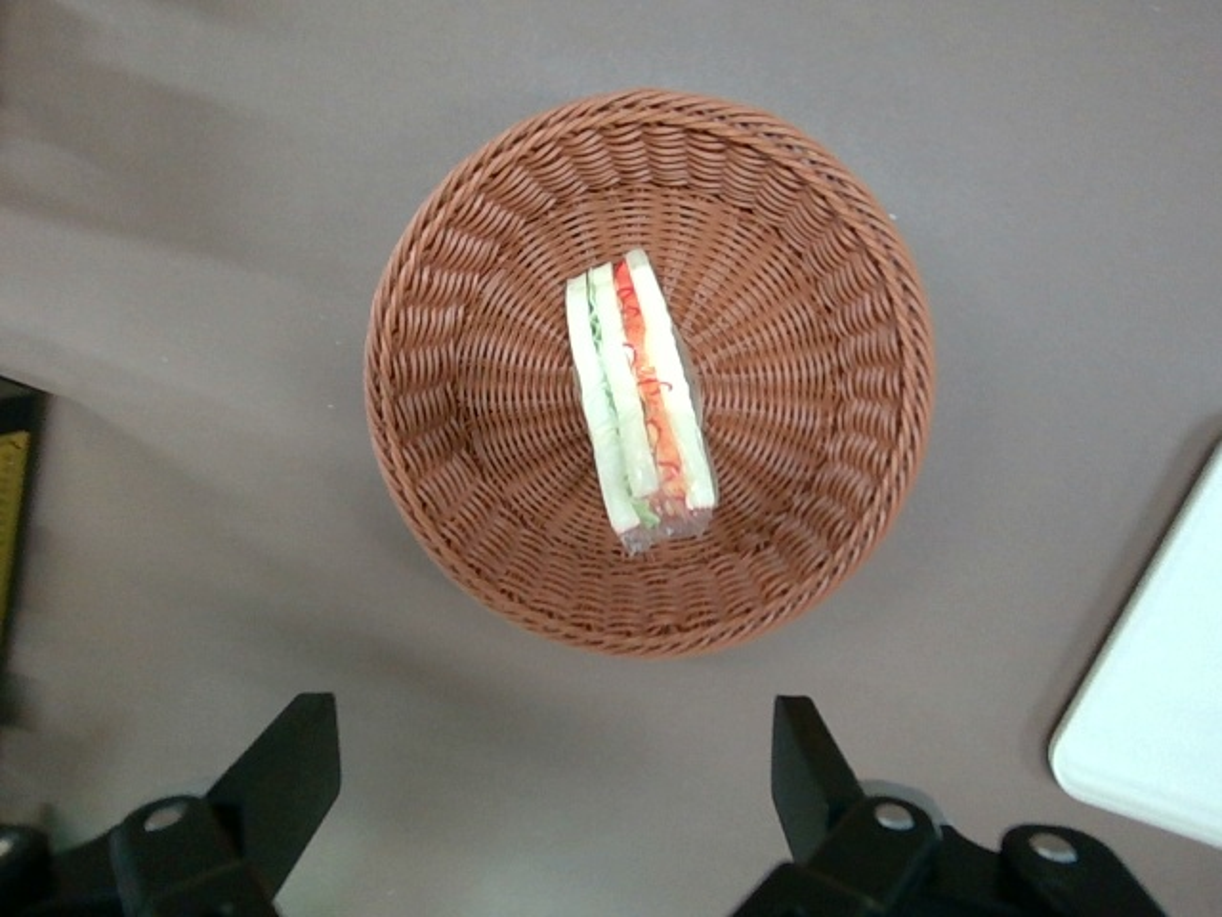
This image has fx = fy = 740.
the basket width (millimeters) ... 291
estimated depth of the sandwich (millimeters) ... 337
